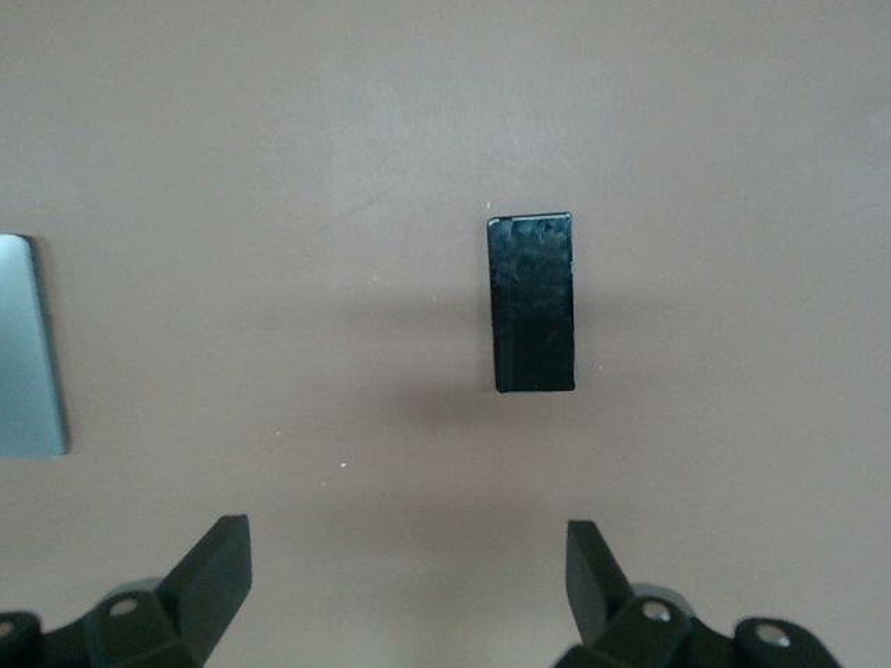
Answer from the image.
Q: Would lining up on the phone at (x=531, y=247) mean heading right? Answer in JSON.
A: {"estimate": true}
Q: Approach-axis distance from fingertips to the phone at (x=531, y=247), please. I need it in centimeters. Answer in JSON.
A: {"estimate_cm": 30.7}
